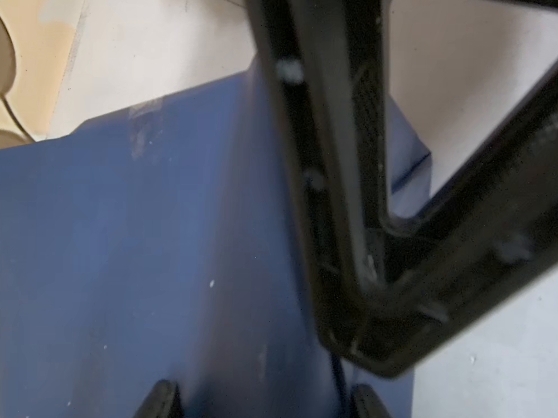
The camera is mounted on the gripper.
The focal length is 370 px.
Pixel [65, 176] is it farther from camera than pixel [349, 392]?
yes
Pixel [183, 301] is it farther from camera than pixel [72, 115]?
no
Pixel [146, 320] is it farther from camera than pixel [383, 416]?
yes
